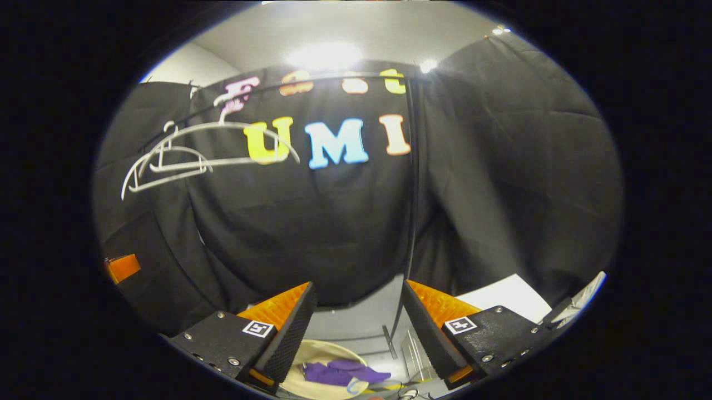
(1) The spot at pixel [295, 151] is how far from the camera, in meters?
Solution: 0.992 meters, roughly.
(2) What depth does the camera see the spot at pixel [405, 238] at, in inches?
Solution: It's roughly 49.9 inches from the lens.
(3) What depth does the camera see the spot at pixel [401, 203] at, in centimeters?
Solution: 117.7 centimeters from the camera.
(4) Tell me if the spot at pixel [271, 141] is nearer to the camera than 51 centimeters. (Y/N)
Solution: N
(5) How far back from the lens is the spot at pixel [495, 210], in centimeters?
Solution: Its depth is about 66.7 centimeters.
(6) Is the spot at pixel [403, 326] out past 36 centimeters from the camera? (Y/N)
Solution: Y
